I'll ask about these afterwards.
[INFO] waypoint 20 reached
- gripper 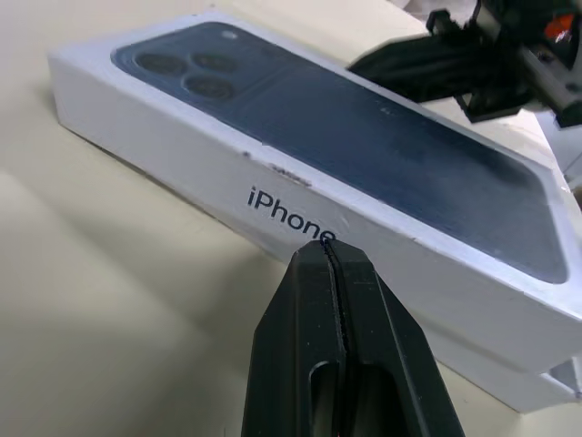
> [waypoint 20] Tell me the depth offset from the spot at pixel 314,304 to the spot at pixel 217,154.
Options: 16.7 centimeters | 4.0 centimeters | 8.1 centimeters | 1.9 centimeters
4.0 centimeters
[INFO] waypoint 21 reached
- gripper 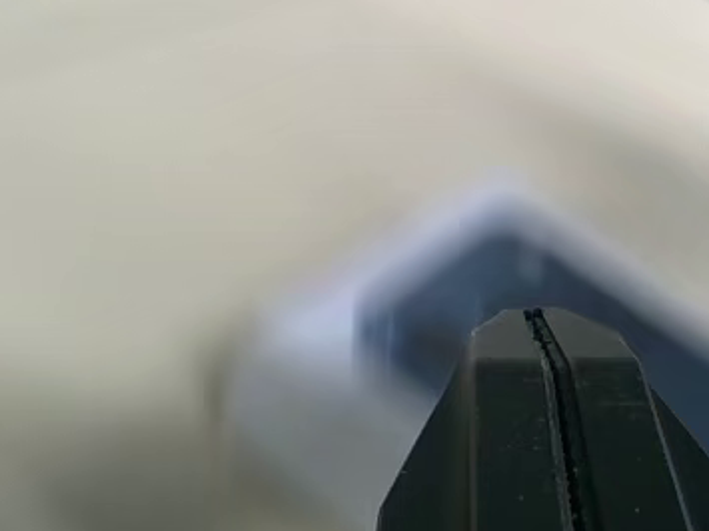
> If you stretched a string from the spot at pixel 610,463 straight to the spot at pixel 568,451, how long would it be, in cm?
0.4 centimeters
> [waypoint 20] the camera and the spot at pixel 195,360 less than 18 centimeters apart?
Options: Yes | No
Yes
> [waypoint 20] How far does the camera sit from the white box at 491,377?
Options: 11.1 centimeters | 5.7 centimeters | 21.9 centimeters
11.1 centimeters
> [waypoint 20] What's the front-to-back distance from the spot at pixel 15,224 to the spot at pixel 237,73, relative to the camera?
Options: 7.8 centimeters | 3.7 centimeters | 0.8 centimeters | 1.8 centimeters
3.7 centimeters
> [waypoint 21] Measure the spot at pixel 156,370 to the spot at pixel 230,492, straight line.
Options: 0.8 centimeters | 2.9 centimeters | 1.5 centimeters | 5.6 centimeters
2.9 centimeters
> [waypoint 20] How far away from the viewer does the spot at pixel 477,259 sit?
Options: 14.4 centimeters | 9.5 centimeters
9.5 centimeters
